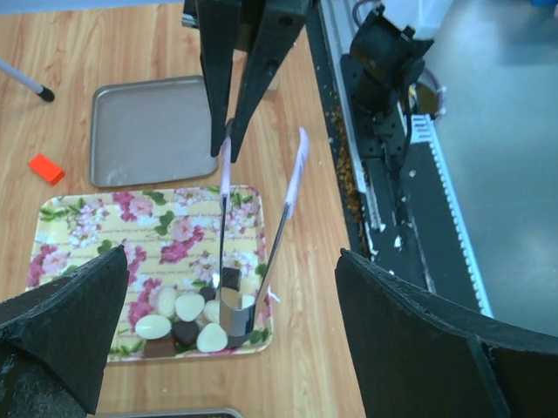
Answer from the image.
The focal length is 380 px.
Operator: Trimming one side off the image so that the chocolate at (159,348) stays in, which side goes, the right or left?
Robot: right
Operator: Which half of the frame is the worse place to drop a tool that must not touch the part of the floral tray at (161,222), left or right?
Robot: left
